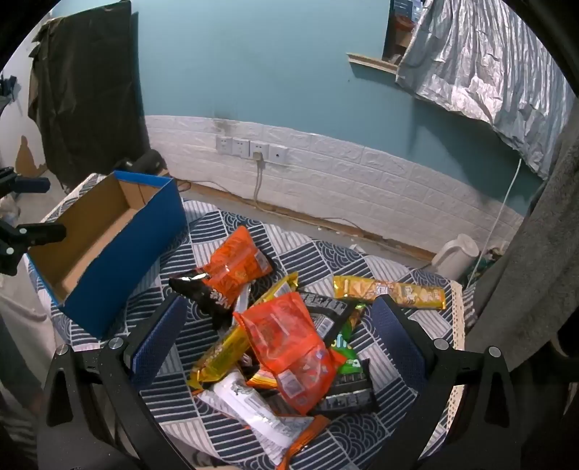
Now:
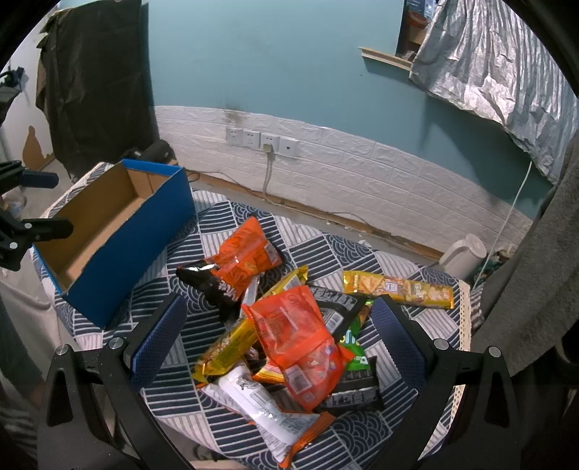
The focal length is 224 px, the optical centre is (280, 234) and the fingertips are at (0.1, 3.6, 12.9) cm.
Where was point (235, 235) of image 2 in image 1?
[225, 245]
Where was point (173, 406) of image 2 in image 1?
[170, 413]
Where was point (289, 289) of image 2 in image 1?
[280, 295]
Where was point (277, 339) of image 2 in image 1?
[268, 345]
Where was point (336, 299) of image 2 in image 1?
[326, 304]
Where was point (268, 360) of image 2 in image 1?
[261, 366]
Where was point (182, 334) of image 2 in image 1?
[176, 342]
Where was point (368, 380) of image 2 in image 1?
[362, 383]
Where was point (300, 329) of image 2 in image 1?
[291, 335]
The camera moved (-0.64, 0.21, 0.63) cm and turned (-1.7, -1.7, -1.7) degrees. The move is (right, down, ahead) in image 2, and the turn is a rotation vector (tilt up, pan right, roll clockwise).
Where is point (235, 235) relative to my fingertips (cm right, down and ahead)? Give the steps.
Same point in image 1: (225, 245)
Lens distortion: small
Corrected for the turn = (225, 245) rotated by (1.7, 1.7, 1.7) degrees = (232, 237)
Parallax in x = 232 - 235 = -3 px, too small to triangulate
Depth: about 33.8 cm
Right of the camera = (x - centre x) * depth / focal length = (235 - 280) * 33.8 / 224 = -6.8 cm
Down from the camera = (y - centre y) * depth / focal length = (235 - 234) * 33.8 / 224 = 0.2 cm
From the fingertips = (right, down, depth) - fingertips = (-6.8, 0.2, 33.8) - (0.1, 3.6, 12.9) = (-6.9, -3.4, 20.9) cm
Between the fingers? no
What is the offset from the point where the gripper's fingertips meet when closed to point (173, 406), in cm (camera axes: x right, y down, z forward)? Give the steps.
Same point in image 1: (170, 413)
Lens distortion: too large to triangulate
Depth: about 19.6 cm
Right of the camera: about -13.6 cm
Down from the camera: about 22.0 cm
From the fingertips = (right, down, depth) - fingertips = (-13.6, 22.0, 19.6) - (0.1, 3.6, 12.9) = (-13.7, 18.4, 6.7) cm
Between the fingers? no
